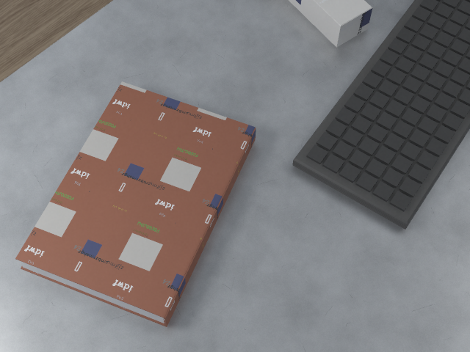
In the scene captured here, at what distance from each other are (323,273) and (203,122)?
0.197 m

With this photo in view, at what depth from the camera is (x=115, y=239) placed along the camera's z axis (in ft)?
2.452

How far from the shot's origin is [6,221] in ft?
2.563

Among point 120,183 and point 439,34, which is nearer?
point 120,183

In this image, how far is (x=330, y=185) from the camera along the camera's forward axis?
80.2 cm

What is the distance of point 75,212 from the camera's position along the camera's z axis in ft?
2.498

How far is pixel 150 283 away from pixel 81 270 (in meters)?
0.065

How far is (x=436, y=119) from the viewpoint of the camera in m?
0.830

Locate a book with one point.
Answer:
[139,202]

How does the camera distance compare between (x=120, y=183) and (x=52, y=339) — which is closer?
(x=52, y=339)

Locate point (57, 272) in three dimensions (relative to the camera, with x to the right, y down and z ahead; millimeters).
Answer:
(-162, 88, 729)

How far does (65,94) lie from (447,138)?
1.327 ft

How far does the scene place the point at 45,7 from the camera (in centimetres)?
186.3

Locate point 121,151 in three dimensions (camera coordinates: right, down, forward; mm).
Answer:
(-113, -24, 797)

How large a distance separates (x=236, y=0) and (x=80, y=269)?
382mm

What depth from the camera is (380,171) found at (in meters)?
0.796

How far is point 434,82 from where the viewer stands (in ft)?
2.802

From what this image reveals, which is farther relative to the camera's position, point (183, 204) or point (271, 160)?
point (271, 160)
